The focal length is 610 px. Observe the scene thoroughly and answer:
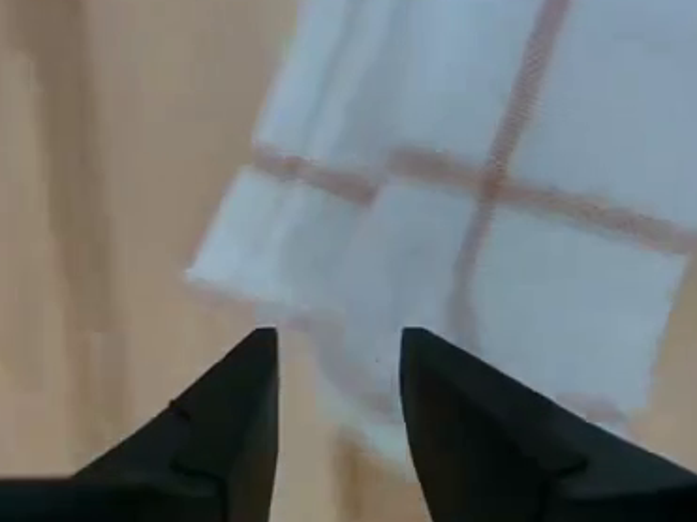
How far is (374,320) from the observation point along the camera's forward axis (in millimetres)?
190

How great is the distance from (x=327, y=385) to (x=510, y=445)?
13.3 centimetres

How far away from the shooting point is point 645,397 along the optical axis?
187mm

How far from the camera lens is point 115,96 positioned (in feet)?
0.62

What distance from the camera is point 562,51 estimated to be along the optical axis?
0.548 feet

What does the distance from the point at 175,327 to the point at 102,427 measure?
52 mm

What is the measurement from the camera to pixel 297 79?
7.07 inches

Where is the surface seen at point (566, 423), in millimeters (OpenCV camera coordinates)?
(25, 19, 72)

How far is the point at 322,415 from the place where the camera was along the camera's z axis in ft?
0.66

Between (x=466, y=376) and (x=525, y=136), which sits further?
(x=525, y=136)

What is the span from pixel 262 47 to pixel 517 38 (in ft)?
0.24

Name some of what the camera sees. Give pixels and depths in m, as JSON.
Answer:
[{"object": "towel", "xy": [530, 158], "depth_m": 0.174}]

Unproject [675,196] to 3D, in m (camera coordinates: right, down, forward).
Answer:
(0.088, -0.018, 0.173)

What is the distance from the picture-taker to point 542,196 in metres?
0.18

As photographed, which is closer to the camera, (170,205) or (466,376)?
(466,376)

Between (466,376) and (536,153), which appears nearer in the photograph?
(466,376)

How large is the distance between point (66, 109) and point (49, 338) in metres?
0.08

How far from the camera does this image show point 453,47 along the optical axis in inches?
6.69
